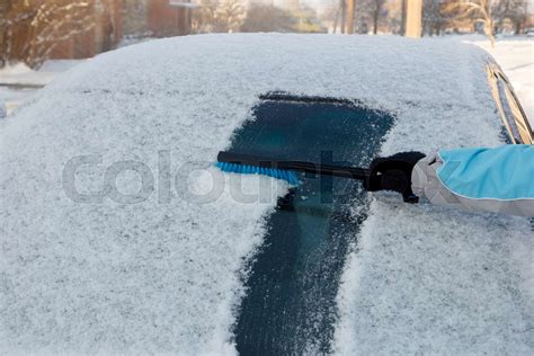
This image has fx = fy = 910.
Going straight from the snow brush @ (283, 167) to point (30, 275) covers 0.66m.
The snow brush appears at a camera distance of 2.29m.
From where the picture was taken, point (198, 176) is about 2.29m away.
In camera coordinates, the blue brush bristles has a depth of 2.29m.
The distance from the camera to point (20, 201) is 2.29m.
